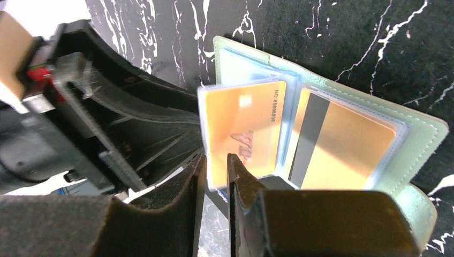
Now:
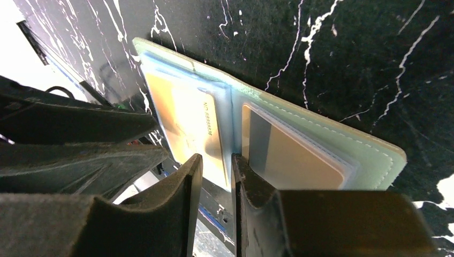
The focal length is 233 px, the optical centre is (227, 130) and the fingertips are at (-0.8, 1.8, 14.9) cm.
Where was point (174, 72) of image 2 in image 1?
[249, 63]
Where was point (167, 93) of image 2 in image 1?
[237, 82]
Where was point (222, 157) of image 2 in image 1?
[278, 140]
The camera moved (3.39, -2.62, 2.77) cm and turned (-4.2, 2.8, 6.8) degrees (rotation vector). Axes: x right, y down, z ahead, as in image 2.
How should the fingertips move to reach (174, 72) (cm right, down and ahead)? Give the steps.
In image 1: (249, 63)
Lens distortion: small
With the camera's turn undone = (249, 63) rotated by (4.2, -2.8, -6.8) degrees = (229, 43)
Parallax in x = 229 - 174 = 55 px
Pixels from centre = 229 - 227 = 2 px
Depth = (focal length * move right - pixels from centre * move ahead) / parallax = (233 * 3.39 - 2 * 2.77) / 55 = (789.87 - 5.54) / 55 = 784.33 / 55 = 14.3 cm
Right of the camera = (x - centre x) * depth / focal length = (174 - 227) * 14.3 / 233 = -3.3 cm
Down from the camera = (y - centre y) * depth / focal length = (72 - 130) * 14.3 / 233 = -3.6 cm
Offset = (right, down, depth) - fingertips = (-3.3, -3.6, 14.3) - (-0.8, 1.8, 14.9) = (-2.5, -5.4, -0.6) cm
Is that point where the fingertips would close? no
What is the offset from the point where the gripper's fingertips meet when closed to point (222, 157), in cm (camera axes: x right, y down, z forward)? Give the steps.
In image 1: (278, 140)
Lens distortion: small
With the camera's turn undone = (278, 140) rotated by (4.2, -2.8, -6.8) degrees = (266, 118)
Parallax in x = 266 - 222 = 44 px
Pixels from centre = 266 - 227 = 39 px
Depth = (focal length * move right - pixels from centre * move ahead) / parallax = (233 * 3.39 - 39 * 2.77) / 44 = (789.87 - 108.03) / 44 = 681.84 / 44 = 15.5 cm
Right of the camera = (x - centre x) * depth / focal length = (222 - 227) * 15.5 / 233 = -0.3 cm
Down from the camera = (y - centre y) * depth / focal length = (157 - 130) * 15.5 / 233 = 1.8 cm
Offset = (right, down, depth) - fingertips = (-0.3, 1.8, 15.5) - (-0.8, 1.8, 14.9) = (0.5, 0.0, 0.6) cm
Is that point where the fingertips would close? yes
